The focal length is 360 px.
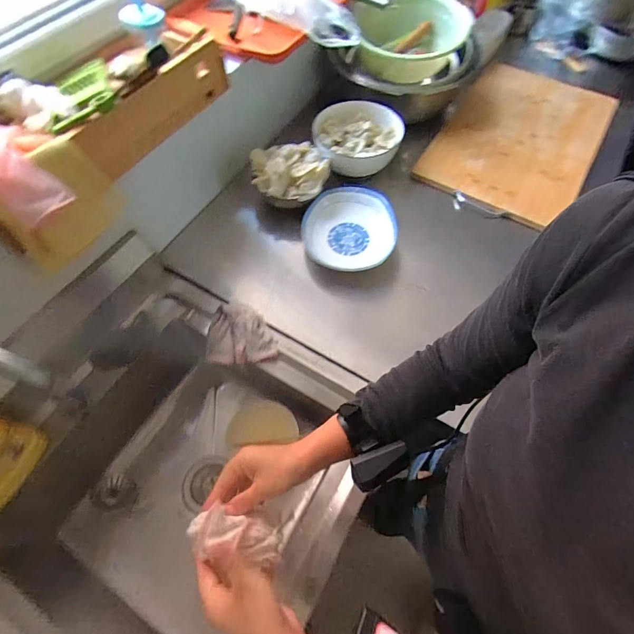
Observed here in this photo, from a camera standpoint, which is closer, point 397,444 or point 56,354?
point 397,444

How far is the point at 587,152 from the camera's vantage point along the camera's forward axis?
37.25 inches

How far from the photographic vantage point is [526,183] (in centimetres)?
90.3

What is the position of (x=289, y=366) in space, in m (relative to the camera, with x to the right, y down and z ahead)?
(-0.051, 0.093, 0.678)

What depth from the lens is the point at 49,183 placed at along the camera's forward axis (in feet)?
1.575

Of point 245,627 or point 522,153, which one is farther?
point 522,153

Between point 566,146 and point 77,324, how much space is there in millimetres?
1250

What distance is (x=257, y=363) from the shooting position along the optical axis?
67.7 cm

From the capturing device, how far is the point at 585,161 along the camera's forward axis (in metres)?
0.940

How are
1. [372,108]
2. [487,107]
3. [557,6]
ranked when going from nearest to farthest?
1. [372,108]
2. [487,107]
3. [557,6]

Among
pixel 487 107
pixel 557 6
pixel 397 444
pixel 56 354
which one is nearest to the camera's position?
pixel 397 444

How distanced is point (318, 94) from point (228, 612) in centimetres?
103.8

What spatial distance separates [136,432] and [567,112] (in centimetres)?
144.2

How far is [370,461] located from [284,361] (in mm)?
313

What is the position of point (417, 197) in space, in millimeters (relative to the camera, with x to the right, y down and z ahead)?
(244, -291, 874)

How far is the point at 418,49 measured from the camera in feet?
3.408

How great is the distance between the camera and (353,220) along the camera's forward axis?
817 mm

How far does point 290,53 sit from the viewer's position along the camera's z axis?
771mm

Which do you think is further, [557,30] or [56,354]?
[557,30]

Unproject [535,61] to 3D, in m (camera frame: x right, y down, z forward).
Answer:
(0.722, -0.844, 1.191)

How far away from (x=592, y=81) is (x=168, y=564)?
173.5 centimetres

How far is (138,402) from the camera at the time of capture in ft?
2.561

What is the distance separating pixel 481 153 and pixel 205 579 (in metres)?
1.056
